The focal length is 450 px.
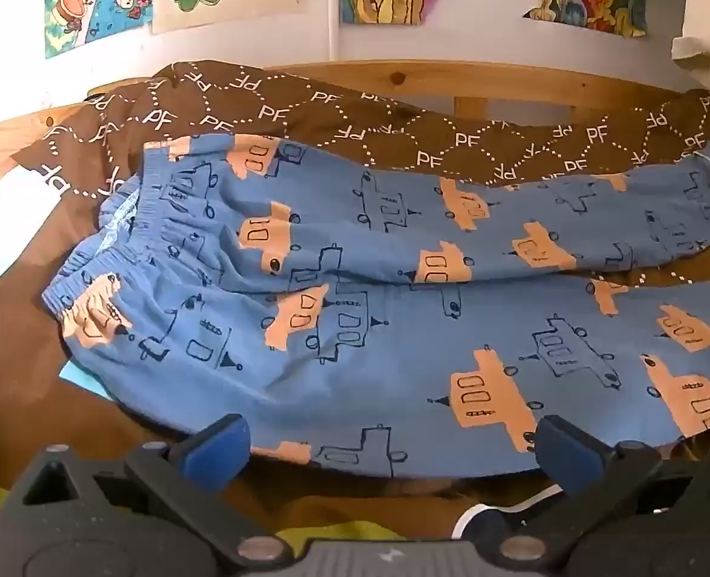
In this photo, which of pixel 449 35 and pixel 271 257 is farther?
pixel 449 35

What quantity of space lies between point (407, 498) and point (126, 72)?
2.540 ft

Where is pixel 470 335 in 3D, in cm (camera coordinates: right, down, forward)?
(8.0, 3.2, 29.9)

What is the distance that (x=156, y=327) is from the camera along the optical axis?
0.234 metres

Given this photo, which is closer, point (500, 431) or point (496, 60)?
point (500, 431)

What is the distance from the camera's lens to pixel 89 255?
0.244m

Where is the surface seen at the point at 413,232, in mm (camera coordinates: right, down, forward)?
(48, -46, 364)

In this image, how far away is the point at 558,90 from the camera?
1.885ft

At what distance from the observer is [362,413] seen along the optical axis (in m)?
0.235

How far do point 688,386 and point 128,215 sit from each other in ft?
1.296

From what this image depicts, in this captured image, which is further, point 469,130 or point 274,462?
point 469,130

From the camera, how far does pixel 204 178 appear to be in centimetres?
34.4

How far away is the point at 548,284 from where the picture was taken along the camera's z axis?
327 mm

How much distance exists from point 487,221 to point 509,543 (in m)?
0.369

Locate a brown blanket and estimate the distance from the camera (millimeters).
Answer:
(328, 127), 493 millimeters

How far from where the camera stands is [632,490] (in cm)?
6.4

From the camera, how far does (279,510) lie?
166mm

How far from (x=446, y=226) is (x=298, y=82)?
29.8 cm

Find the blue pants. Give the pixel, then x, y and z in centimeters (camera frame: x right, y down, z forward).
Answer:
[388,325], at (2.3, 2.6, 30.8)
